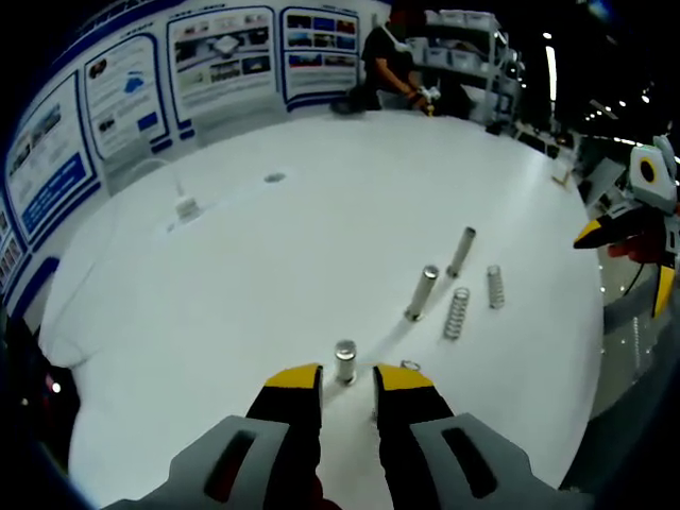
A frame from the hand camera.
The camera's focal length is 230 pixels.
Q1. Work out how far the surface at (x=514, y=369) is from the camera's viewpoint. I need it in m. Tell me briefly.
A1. Looking through the camera, the surface at (x=514, y=369) is about 0.14 meters away.

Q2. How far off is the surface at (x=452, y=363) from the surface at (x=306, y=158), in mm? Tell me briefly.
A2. The straight-line distance between the surface at (x=306, y=158) and the surface at (x=452, y=363) is 467 millimeters.

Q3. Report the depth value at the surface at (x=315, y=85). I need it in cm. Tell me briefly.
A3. In this image, the depth of the surface at (x=315, y=85) is roughly 176 centimeters.

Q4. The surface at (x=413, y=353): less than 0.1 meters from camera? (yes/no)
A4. no

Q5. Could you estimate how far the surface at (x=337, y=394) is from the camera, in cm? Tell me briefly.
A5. The surface at (x=337, y=394) is at a depth of 14 centimeters.

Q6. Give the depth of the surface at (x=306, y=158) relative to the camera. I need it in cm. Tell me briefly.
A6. From the viewpoint of this photo, the surface at (x=306, y=158) is 46 centimeters away.

